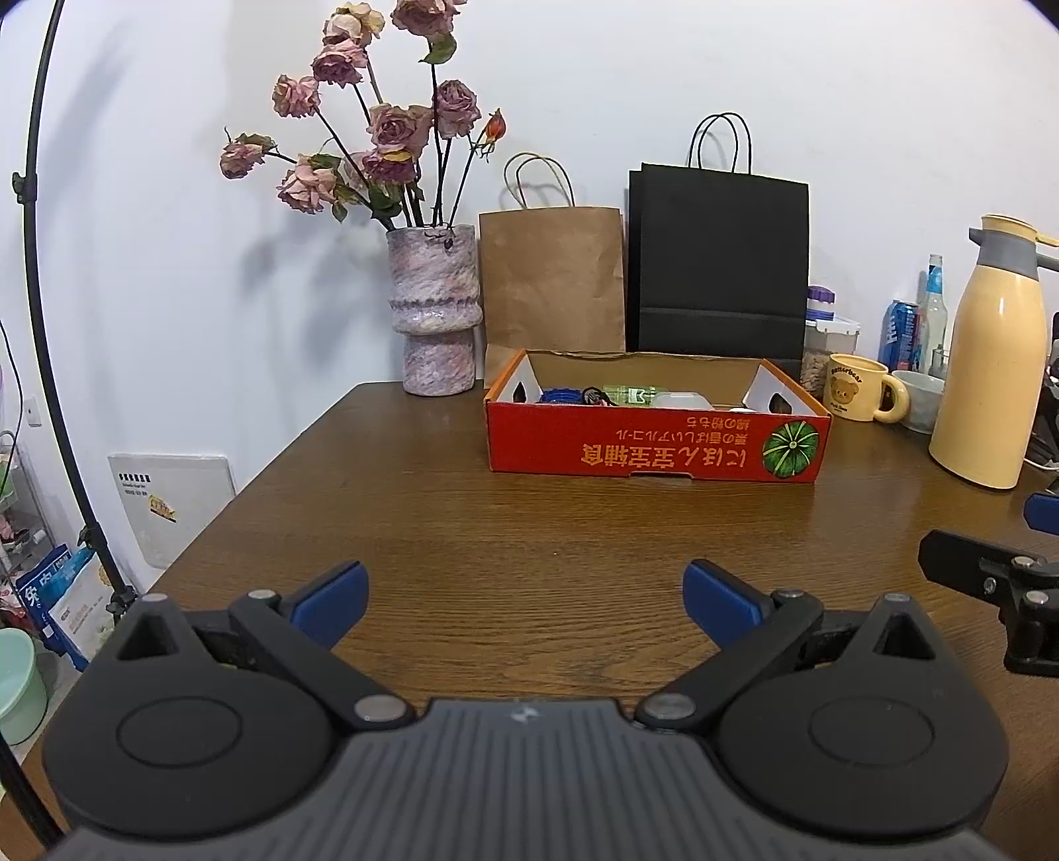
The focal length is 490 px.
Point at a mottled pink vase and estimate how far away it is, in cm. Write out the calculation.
Pixel: (435, 306)
Edges: (393, 314), (480, 307)
Apparent size = sqrt((480 - 393)^2 + (314 - 307)^2) = 87 px
True size ≈ 12.1 cm
Depth = focal length * true size / apparent size = 490 * 12.1 / 87 = 68.1 cm
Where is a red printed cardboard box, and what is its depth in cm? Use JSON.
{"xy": [778, 440], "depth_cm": 41.5}
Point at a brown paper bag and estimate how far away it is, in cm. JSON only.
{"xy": [553, 264], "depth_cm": 66.6}
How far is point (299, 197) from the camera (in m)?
0.485
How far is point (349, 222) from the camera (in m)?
0.709
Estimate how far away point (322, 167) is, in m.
0.507
